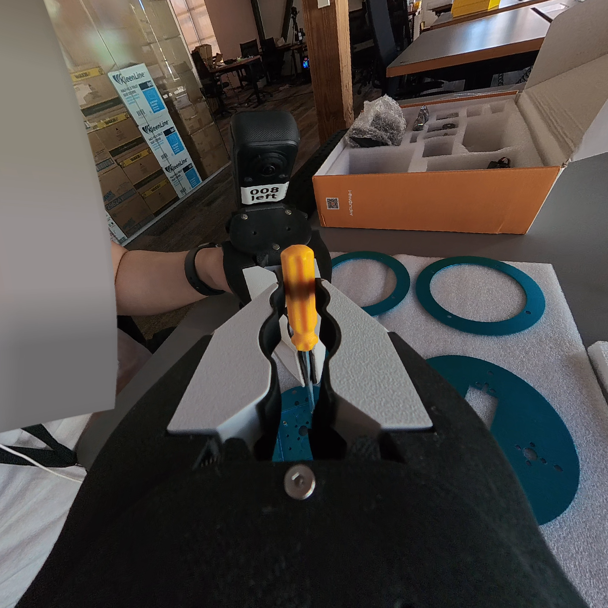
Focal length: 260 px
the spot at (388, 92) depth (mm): 1418
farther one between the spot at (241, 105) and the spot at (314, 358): spot at (241, 105)
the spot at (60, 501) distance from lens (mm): 249
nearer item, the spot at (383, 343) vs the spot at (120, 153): spot at (383, 343)
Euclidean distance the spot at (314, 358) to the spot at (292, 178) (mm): 486
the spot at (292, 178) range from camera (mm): 555
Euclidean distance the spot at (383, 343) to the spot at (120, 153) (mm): 2841
